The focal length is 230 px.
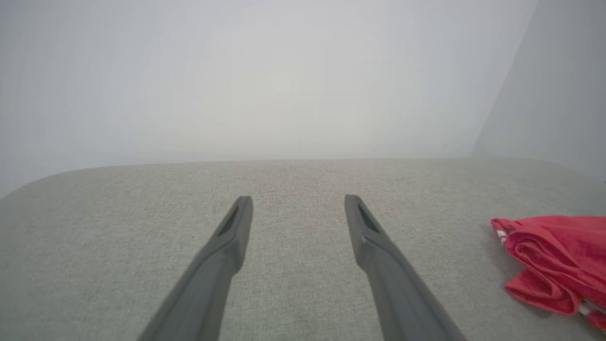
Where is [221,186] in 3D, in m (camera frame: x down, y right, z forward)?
(0.031, -0.109, 0.309)

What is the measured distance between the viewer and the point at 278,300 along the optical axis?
7.02 inches

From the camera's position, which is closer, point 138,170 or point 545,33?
point 138,170

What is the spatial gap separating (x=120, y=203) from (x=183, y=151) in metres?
0.283

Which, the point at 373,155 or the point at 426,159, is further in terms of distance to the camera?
the point at 373,155

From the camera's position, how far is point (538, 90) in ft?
1.998

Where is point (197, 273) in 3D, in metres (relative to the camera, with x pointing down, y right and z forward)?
(0.031, -0.030, 0.066)

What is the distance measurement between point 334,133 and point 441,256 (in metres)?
0.403

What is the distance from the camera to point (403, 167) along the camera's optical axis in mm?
385

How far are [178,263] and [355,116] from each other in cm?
48.4

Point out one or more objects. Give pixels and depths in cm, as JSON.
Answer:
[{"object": "garment", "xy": [554, 256], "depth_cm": 18.7}]

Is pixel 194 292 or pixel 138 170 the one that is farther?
pixel 138 170

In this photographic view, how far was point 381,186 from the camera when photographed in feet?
1.064

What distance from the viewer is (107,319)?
0.525 feet

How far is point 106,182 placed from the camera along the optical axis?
1.051 ft

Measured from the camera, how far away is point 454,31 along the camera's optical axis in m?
0.510

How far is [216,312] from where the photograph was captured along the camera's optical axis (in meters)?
0.063

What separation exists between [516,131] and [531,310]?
68.7 cm
